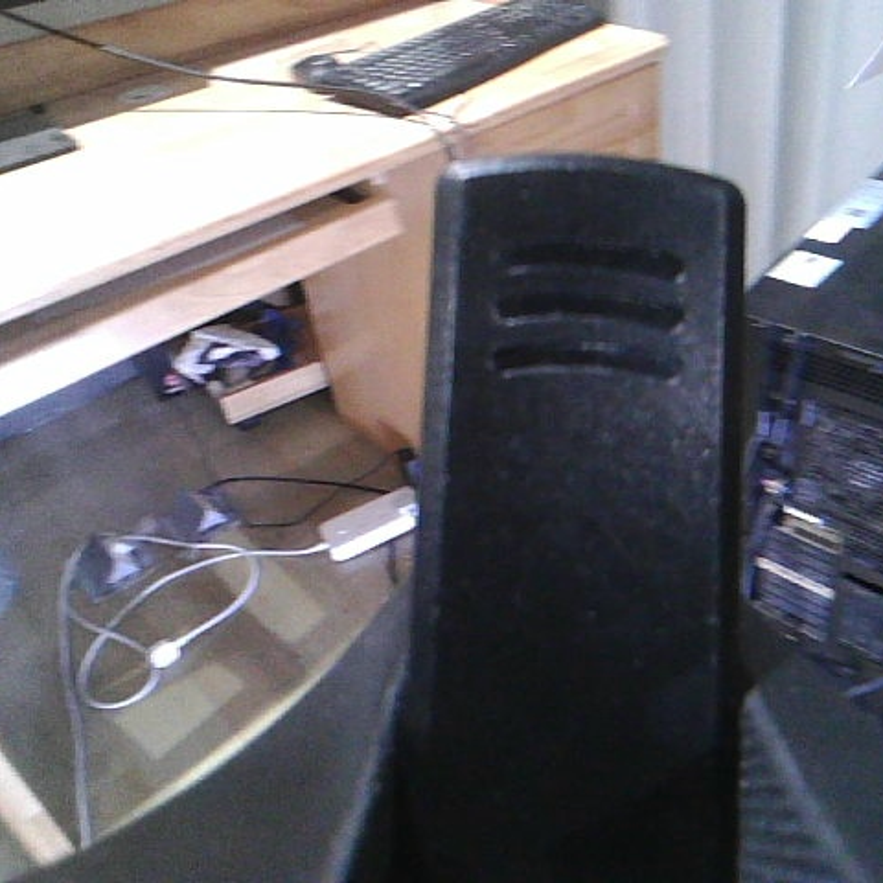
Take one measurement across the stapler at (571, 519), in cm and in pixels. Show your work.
True size: about 3.2 cm
Opposite edges: (419, 519), (734, 521)
Size in the image = sqrt((734 - 419)^2 + (521 - 519)^2) = 315 px
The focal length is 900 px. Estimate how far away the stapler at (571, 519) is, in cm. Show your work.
Distance = focal length * true size / size in the image = 900 * 3.2 / 315 = 9.1 cm
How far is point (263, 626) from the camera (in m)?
1.410
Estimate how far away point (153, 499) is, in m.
1.668
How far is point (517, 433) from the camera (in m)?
0.094
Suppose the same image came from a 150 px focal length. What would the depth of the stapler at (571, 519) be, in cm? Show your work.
Distance = focal length * true size / size in the image = 150 * 3.2 / 315 = 1.5 cm
